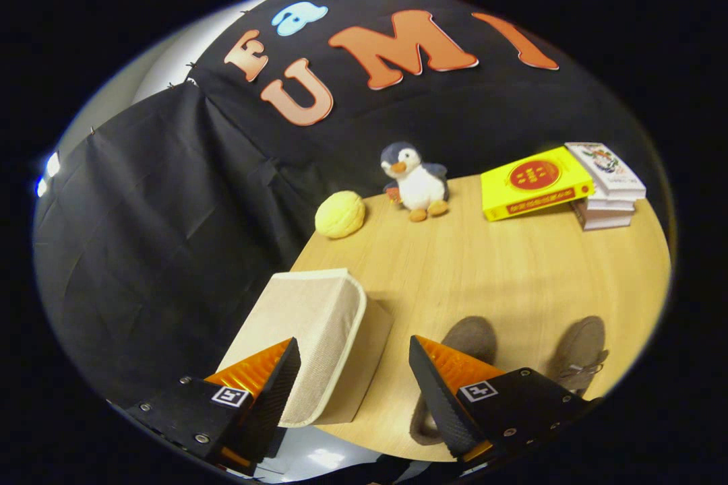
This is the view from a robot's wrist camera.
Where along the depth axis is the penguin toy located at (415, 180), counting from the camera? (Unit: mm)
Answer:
541 millimetres
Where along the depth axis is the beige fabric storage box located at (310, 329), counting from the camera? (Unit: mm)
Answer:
263 millimetres
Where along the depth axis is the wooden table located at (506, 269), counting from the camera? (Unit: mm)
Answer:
336 millimetres
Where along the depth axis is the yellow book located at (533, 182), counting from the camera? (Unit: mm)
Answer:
325 millimetres
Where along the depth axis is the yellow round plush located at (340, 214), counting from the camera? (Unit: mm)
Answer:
666 millimetres
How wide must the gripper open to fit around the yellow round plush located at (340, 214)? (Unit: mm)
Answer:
178 millimetres
